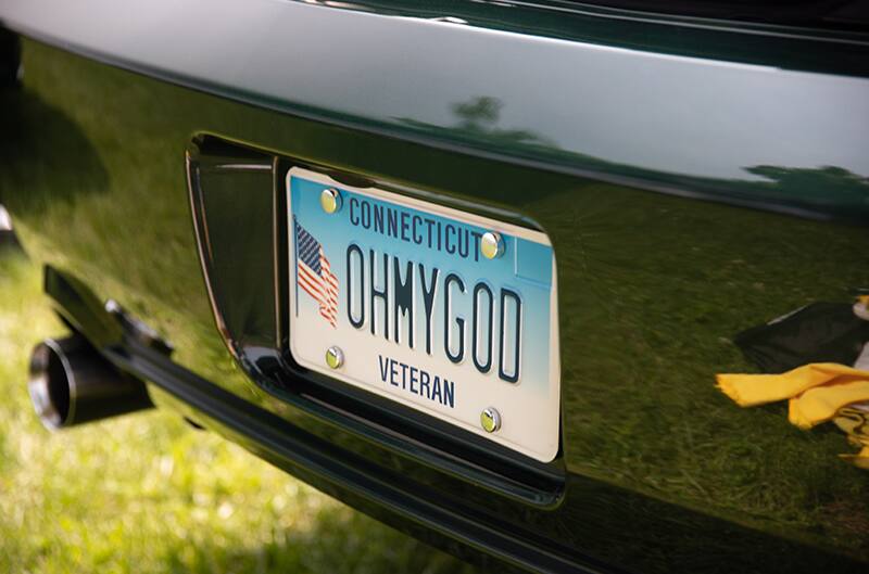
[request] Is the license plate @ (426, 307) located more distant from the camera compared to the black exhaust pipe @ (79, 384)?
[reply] No.
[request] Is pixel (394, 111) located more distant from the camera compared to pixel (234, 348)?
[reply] No.
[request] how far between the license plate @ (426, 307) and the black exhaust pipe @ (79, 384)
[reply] 0.49 m.
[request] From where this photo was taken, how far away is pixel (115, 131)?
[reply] 1.42 m.
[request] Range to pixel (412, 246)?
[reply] 1.25 m.
